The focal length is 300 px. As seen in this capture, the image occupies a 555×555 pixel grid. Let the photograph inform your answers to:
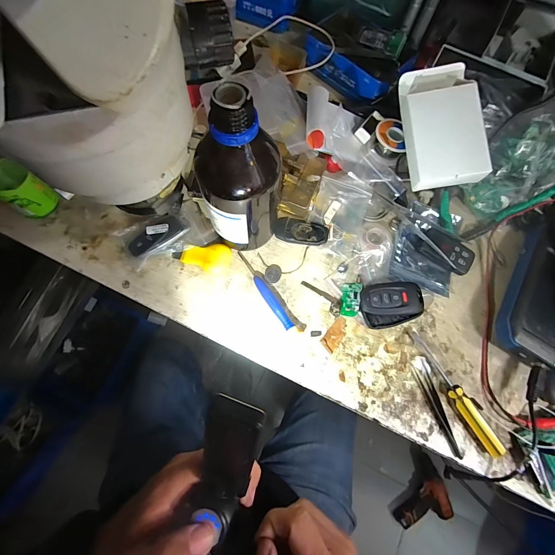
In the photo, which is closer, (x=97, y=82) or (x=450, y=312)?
(x=97, y=82)

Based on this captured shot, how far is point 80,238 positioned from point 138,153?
10.34 inches

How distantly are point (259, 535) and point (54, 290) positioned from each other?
0.681 m

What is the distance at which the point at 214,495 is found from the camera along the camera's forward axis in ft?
0.659

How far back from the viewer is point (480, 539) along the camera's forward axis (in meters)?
0.892

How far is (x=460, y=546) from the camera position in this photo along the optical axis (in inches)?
34.84

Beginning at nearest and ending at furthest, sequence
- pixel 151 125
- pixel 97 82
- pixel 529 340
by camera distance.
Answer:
pixel 97 82, pixel 151 125, pixel 529 340

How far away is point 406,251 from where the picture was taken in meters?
0.374

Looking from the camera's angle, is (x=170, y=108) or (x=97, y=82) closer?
(x=97, y=82)

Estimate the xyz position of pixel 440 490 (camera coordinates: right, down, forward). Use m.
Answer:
(0.498, 0.652, 0.908)

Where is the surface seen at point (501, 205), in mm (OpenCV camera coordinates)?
(286, -91, 378)

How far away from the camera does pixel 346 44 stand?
0.435m

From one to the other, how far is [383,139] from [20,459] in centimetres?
120.9

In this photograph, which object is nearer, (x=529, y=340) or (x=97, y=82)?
(x=97, y=82)

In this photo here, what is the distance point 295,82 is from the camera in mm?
452

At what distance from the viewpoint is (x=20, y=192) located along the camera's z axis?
12.64 inches

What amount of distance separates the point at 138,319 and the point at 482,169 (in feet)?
3.059

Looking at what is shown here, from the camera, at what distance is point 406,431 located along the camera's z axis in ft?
1.027

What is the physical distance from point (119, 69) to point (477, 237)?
1.389ft

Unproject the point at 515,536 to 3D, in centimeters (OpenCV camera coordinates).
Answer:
(69.8, 75.8, 86.9)

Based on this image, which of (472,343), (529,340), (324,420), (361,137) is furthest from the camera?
(324,420)

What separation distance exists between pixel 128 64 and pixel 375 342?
32.6 centimetres

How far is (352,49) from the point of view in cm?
42.3
